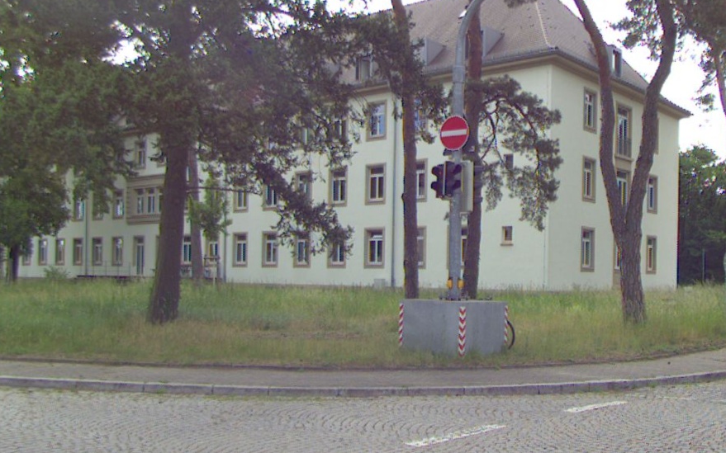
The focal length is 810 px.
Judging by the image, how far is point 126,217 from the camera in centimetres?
6285

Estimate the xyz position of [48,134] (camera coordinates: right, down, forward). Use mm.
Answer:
(-4564, -1274, 12185)

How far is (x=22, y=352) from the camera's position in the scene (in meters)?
13.5

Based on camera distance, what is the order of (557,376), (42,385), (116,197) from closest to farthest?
(42,385) → (557,376) → (116,197)

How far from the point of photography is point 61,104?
1239 cm

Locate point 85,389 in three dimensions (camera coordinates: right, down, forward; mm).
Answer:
(-3549, 2019, 10514)

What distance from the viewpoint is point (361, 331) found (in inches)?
648

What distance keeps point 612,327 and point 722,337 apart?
11.2 ft

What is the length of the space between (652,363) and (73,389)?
917 cm

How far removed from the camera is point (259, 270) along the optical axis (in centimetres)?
5271

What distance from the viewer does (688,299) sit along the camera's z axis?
19891 millimetres

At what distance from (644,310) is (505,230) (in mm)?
21435

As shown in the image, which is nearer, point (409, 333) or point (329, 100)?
point (409, 333)

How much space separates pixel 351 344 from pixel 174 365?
3.19 m

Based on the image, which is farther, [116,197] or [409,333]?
[116,197]

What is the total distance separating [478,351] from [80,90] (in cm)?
755

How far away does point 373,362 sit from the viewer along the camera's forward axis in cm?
1296

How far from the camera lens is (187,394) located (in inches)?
388

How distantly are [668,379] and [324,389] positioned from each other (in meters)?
5.50

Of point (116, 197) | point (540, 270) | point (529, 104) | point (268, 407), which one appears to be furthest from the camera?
point (116, 197)

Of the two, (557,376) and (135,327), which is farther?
(135,327)

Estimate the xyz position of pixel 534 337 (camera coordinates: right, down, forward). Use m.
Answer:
(3.31, 2.06, 15.39)

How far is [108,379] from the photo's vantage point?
445 inches
